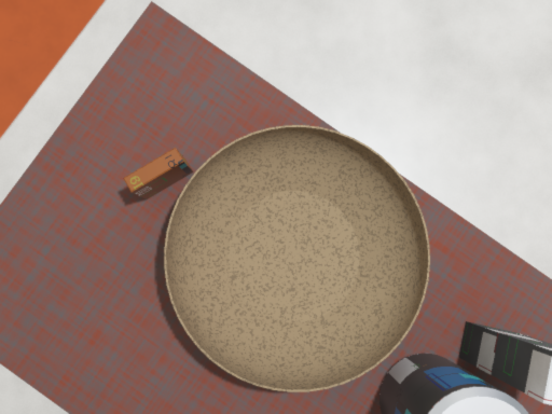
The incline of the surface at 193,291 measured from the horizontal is 54°.
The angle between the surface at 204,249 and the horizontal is 41°.
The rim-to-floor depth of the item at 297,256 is 6cm.
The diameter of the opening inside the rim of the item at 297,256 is 17cm.
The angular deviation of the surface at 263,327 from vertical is 57°.
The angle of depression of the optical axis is 86°.
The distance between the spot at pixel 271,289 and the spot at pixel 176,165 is 11cm.
